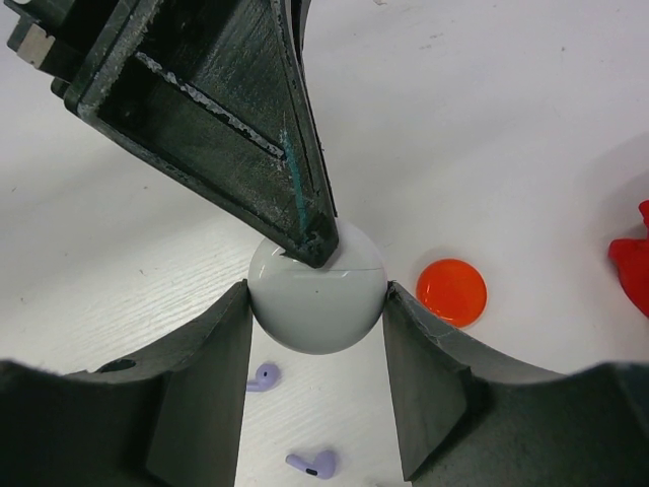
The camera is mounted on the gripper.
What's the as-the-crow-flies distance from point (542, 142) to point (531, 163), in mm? 22 millimeters
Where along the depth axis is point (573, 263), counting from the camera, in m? 0.297 meters
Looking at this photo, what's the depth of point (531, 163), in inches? 12.5 inches
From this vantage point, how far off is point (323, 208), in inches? 4.8 inches
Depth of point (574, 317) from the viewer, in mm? 287 millimeters
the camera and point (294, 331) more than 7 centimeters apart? yes
